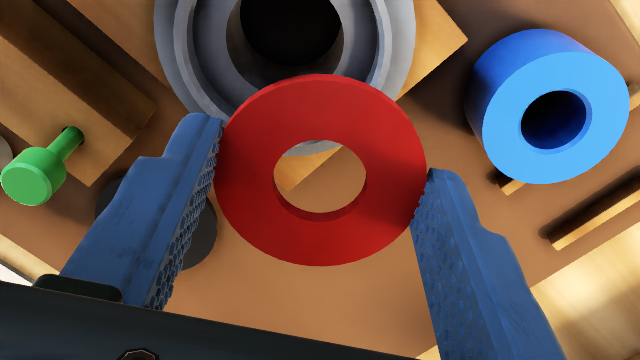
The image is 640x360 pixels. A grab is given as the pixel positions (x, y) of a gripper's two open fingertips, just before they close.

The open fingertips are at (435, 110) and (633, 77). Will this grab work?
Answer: Yes

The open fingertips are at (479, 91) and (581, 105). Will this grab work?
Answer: No

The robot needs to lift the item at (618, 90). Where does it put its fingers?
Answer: [[459, 156], [613, 29]]

